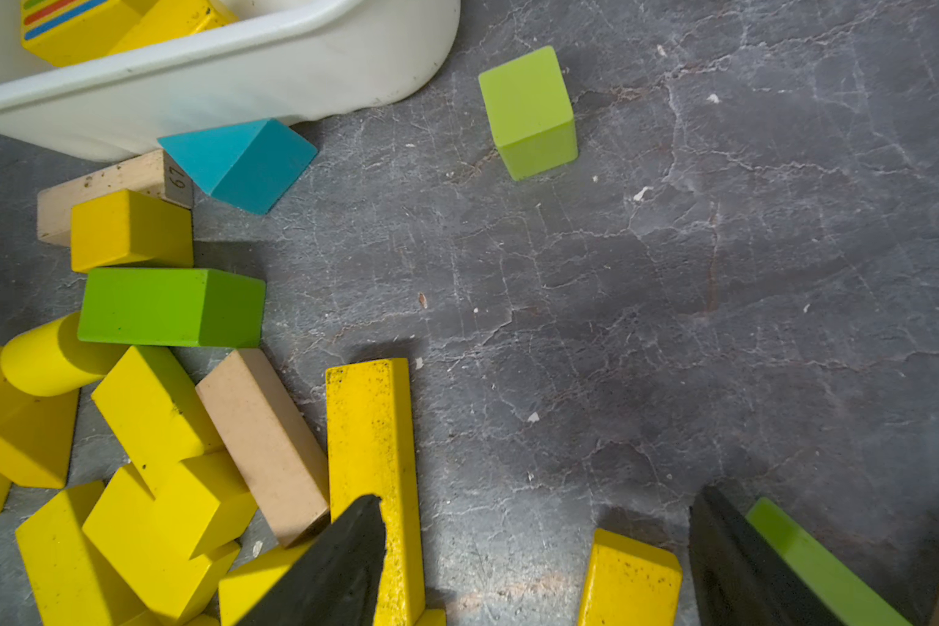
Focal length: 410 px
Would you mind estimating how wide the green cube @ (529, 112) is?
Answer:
Width-wise, the green cube @ (529, 112) comes in at 3.0 cm.
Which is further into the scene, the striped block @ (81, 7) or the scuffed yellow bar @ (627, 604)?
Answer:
Of the pair the striped block @ (81, 7) and the scuffed yellow bar @ (627, 604), the one farther out is the striped block.
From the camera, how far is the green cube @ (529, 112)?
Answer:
The distance from the camera to the green cube @ (529, 112) is 15.0 cm.
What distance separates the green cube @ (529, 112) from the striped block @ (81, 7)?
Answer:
A string stretched from the green cube @ (529, 112) to the striped block @ (81, 7) would measure 23.0 cm.
